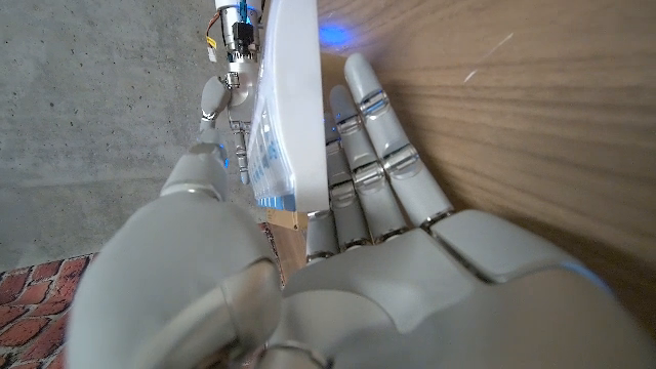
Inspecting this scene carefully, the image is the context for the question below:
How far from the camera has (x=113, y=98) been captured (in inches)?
27.24

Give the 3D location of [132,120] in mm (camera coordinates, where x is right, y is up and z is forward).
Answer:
(-605, 204, 725)

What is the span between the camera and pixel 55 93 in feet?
2.121

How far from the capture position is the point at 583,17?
0.074 meters

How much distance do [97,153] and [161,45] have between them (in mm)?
373

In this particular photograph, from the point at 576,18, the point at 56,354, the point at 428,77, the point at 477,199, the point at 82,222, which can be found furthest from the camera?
the point at 82,222

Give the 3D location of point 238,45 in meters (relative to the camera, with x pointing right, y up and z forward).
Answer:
(-0.139, 0.218, 0.375)

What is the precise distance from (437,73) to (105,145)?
3.168 ft

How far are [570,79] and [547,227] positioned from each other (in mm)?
48

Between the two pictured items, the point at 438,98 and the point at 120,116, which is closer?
the point at 438,98

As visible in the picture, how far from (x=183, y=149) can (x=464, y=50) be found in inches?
35.09

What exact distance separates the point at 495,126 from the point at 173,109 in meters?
0.893

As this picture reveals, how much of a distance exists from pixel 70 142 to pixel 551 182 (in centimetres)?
105.7

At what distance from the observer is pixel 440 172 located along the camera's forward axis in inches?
5.13

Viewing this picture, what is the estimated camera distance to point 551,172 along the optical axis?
0.276ft

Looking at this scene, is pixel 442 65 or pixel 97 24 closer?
pixel 442 65

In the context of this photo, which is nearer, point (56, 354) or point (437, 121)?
point (437, 121)

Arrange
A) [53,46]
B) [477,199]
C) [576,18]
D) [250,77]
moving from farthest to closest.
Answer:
[53,46] → [250,77] → [477,199] → [576,18]

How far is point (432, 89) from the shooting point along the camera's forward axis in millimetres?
131

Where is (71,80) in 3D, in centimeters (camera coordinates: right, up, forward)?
(-71.4, 28.6, 64.8)

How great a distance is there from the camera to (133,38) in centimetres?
66.2

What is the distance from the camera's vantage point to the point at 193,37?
70.6 cm

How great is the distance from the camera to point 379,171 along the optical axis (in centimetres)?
10.2
